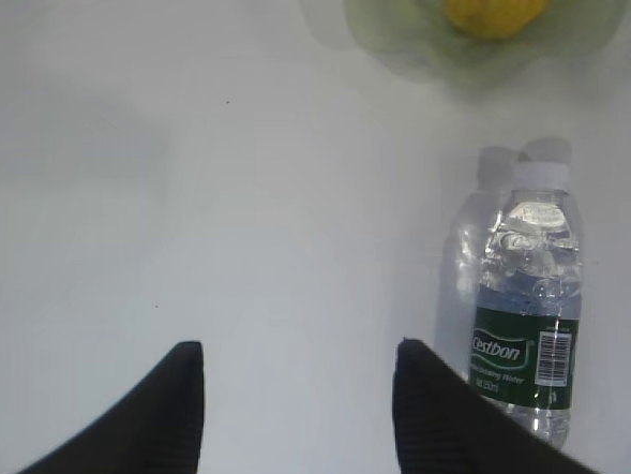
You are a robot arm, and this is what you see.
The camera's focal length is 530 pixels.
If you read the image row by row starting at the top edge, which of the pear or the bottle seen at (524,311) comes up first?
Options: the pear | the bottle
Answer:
the pear
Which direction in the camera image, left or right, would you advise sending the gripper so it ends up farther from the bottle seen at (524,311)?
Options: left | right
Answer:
left
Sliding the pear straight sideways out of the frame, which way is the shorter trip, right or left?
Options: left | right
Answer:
right
